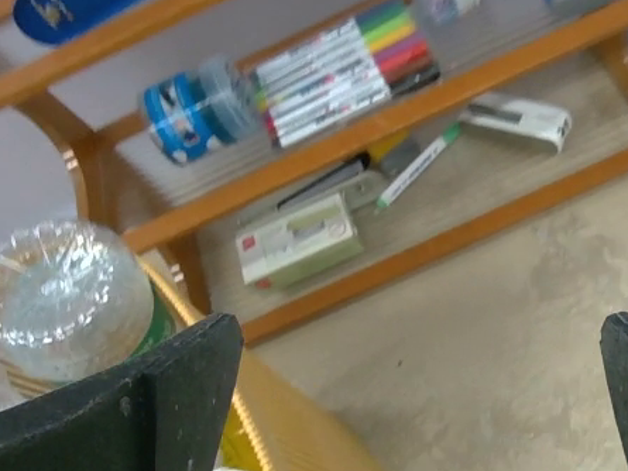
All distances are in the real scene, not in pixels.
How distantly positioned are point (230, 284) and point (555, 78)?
395mm

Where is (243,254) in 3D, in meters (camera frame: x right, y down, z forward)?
(-0.063, 0.018, 0.592)

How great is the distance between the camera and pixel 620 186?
52.9cm

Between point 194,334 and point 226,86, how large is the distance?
364 mm

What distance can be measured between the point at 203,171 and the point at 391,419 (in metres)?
0.260

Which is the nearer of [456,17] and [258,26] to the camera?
[456,17]

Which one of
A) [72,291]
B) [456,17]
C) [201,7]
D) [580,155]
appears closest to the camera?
[72,291]

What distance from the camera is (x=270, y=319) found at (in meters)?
0.585

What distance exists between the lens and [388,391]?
53.1 cm

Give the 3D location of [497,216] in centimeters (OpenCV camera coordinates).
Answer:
(16.8, -1.8, 54.0)

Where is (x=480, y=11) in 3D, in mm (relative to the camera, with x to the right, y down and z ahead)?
(133, -179, 477)

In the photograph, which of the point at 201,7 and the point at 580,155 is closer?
the point at 201,7

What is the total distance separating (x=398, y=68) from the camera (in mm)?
471

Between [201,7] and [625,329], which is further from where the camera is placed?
[201,7]

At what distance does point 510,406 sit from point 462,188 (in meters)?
0.219

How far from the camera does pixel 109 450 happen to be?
95 millimetres

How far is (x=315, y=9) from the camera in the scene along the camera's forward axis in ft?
1.829

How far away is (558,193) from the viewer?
0.527m

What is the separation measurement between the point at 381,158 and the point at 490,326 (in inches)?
7.75

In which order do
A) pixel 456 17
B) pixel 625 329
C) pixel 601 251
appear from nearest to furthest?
pixel 625 329 < pixel 456 17 < pixel 601 251

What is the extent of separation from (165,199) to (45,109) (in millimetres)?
113

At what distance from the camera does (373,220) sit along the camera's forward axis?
2.013 ft

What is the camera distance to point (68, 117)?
0.552 m
